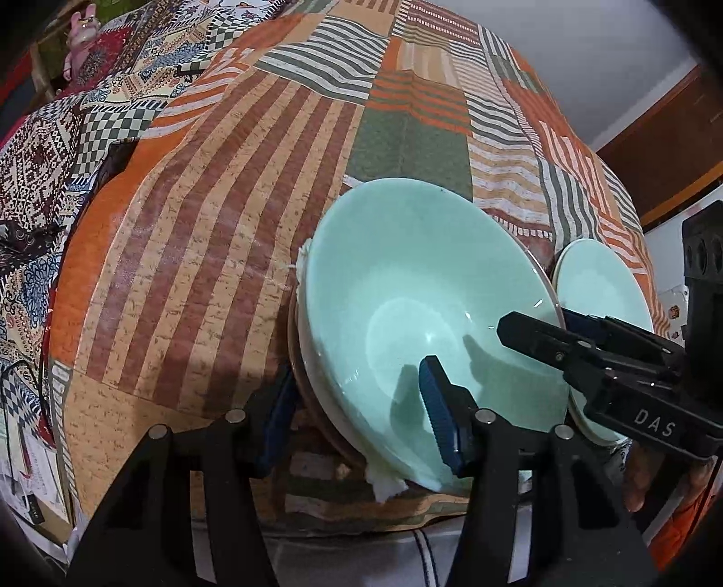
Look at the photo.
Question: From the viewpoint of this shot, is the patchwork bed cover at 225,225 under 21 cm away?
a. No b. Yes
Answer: b

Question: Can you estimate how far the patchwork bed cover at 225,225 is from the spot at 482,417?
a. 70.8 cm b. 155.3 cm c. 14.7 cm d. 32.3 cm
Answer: c

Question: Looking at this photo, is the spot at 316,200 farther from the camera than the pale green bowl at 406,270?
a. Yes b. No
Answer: a

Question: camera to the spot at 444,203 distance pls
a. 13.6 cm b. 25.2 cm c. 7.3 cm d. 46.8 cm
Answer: a

